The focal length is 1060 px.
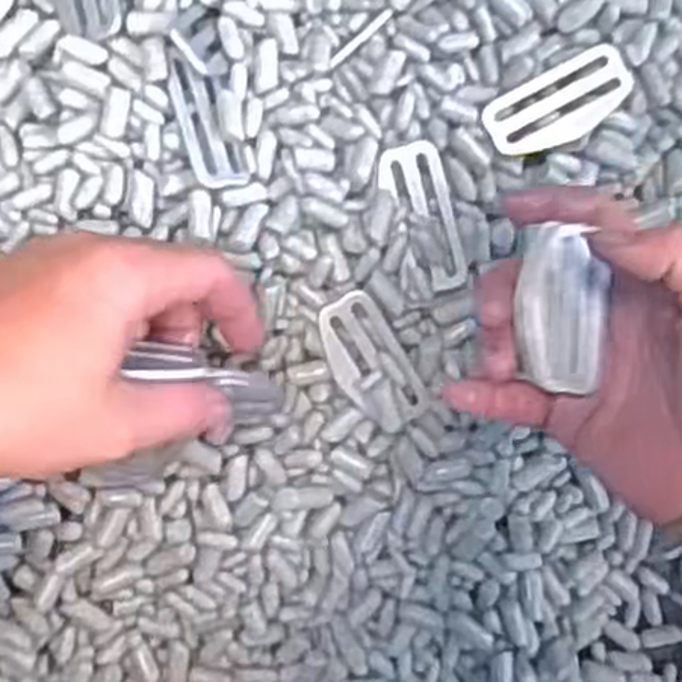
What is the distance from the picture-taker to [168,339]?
1.260ft

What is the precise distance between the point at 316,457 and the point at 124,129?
0.149 m

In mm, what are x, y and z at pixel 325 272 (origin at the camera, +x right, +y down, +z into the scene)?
(-6, -27, 414)

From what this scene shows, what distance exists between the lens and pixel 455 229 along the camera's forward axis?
0.422m

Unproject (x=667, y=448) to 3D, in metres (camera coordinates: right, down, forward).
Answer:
(0.108, 0.035, 0.351)

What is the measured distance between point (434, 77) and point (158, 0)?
0.111 metres

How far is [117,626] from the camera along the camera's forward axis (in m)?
0.448

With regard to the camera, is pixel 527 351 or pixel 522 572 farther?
pixel 522 572

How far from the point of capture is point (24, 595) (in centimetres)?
43.5

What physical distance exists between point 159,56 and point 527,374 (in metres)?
0.179

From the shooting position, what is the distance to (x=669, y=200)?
0.432 m

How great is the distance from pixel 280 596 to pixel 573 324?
17.5 cm

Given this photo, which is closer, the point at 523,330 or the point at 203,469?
the point at 523,330

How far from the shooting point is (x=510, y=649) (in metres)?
0.454

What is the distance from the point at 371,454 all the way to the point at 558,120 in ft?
0.503

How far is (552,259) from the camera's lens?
0.378 m

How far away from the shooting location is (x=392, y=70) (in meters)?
0.410

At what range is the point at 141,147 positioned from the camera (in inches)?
15.78

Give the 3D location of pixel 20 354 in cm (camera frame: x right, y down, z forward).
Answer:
(-9.3, 0.4, 31.0)

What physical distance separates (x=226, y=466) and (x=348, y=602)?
0.086m

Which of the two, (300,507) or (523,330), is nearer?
(523,330)
